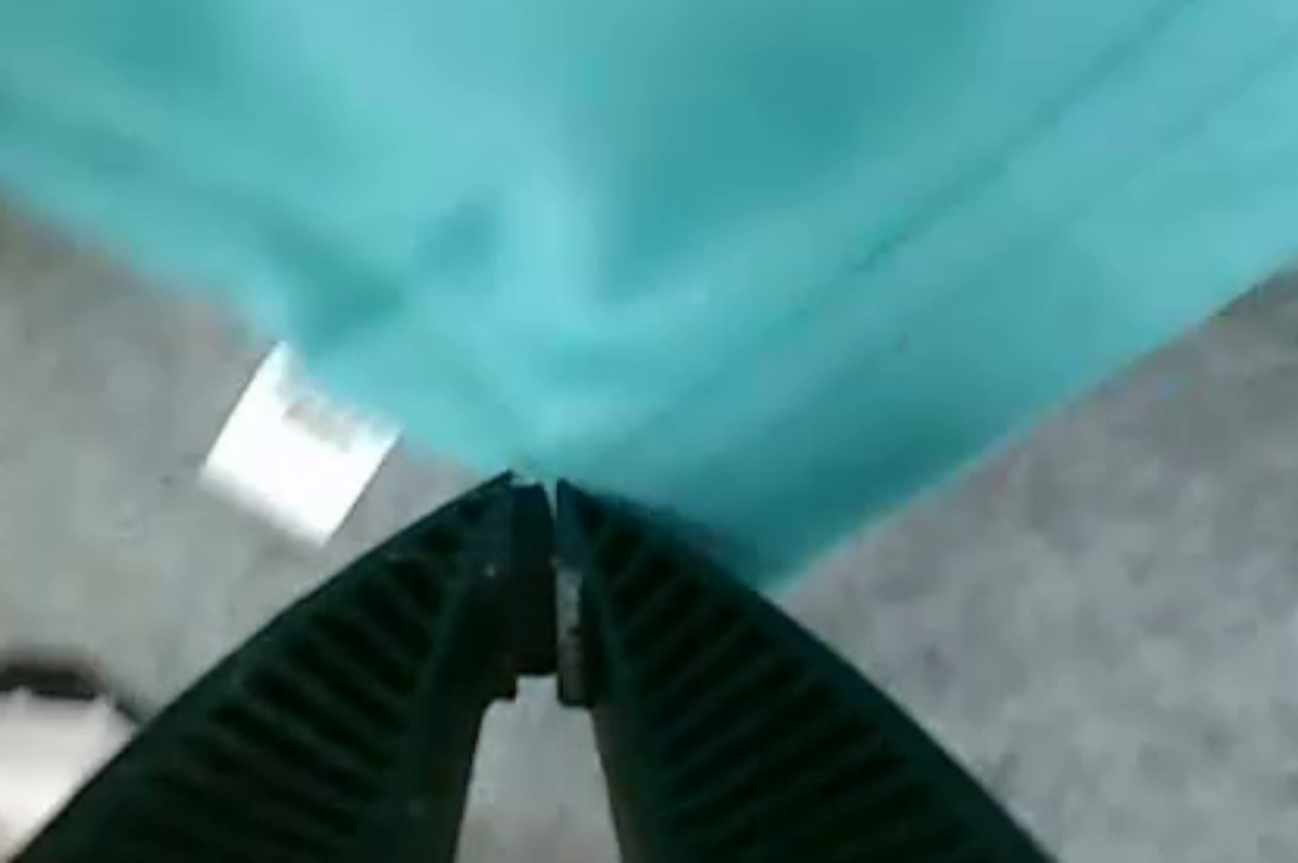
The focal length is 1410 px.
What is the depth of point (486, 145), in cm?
13.4
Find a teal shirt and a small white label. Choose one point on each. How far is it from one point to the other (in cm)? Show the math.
Teal shirt: at (724, 48), depth ≈ 12.2 cm
Small white label: at (298, 454), depth ≈ 18.1 cm
Gap across the image ≈ 6.5 cm
Depth gap = 18.1 − 12.2 = 5.9 cm
Distance = √(gap across the image² + depth gap²) = √(6.5² + 5.9²) = 8.8 cm
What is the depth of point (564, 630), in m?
0.124
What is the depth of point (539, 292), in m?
0.143
